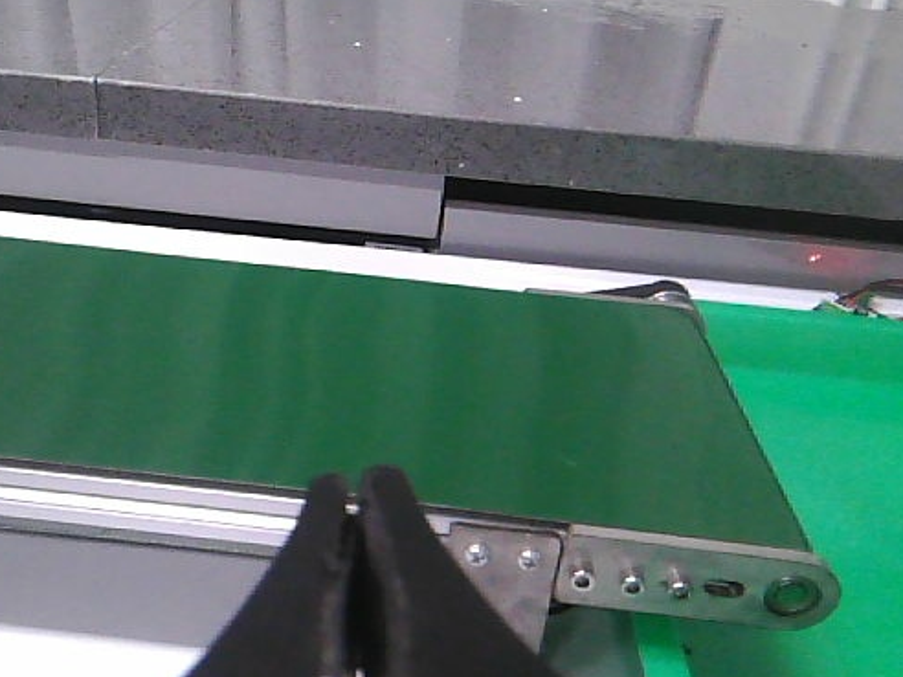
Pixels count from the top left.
The gap between the jaw tips and the roller bracket @ [650, 575] is about 7.2 in.
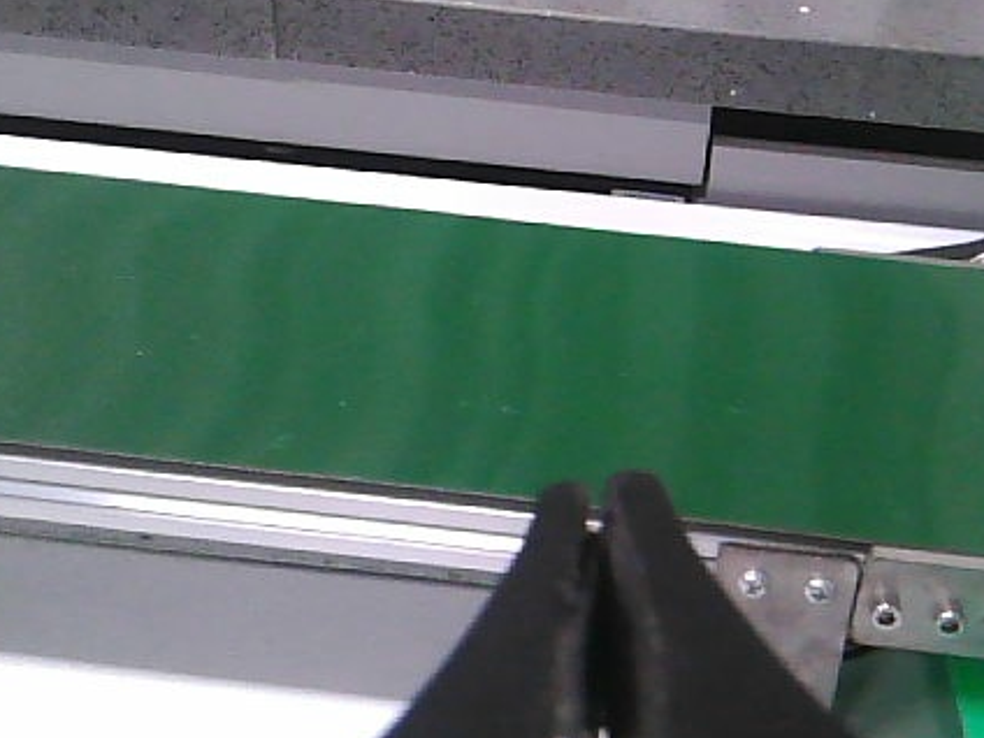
The gap between the jaw tips and the metal end plate @ [945, 609] is about 7.2 in.
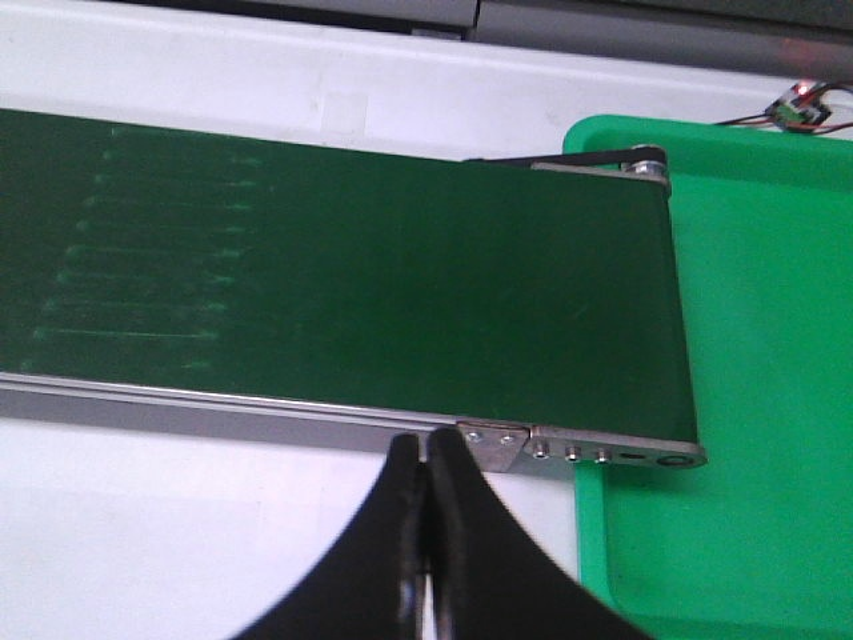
The gap between the jaw tips and the green tray @ [747, 402] is about 12.8 in.
